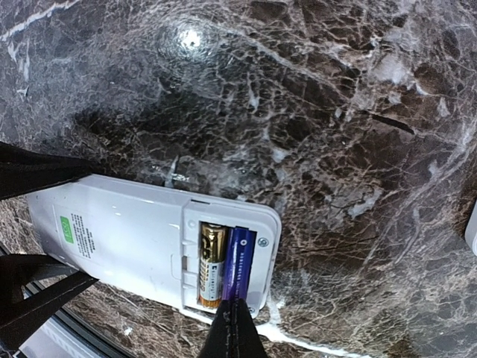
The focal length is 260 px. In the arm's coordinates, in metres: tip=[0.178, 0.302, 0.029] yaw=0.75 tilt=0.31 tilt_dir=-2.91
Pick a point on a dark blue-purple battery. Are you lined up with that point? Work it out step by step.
Dark blue-purple battery: pixel (241, 247)
Where the gripper would land: (243, 280)
Error right in the image: about 0.002 m
Error up in the image: about 0.027 m
Image right, in the arm's axes = (cos(yaw), sin(yaw)) = (cos(0.75), sin(0.75)) = (0.732, 0.682)
Image up, in the arm's axes = (-sin(yaw), cos(yaw)) = (-0.682, 0.732)
Move = error right * image right + error up * image up = 0.002 * (0.732, 0.682) + 0.027 * (-0.682, 0.732) = (-0.017, 0.021) m
New position = tip + move = (0.178, 0.302) + (-0.017, 0.021) = (0.161, 0.323) m
Length of the move = sqrt((-0.017)^2 + 0.021^2) = 0.027 m
Lined up (within 0.02 m)? 0.027 >= 0.02, so no
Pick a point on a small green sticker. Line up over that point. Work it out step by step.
Small green sticker: pixel (65, 223)
Where the gripper would land: (243, 280)
Error right in the image: about -0.087 m
Error up in the image: about 0.026 m
Image right, in the arm's axes = (cos(yaw), sin(yaw)) = (cos(0.75), sin(0.75)) = (0.732, 0.682)
Image up, in the arm's axes = (-sin(yaw), cos(yaw)) = (-0.682, 0.732)
Move = error right * image right + error up * image up = -0.087 * (0.732, 0.682) + 0.026 * (-0.682, 0.732) = (-0.081, -0.040) m
New position = tip + move = (0.178, 0.302) + (-0.081, -0.040) = (0.097, 0.262) m
Length of the move = sqrt((-0.081)^2 + (-0.040)^2) = 0.090 m
Lined up before moving (within 0.02 m)? 0.090 >= 0.02, so no
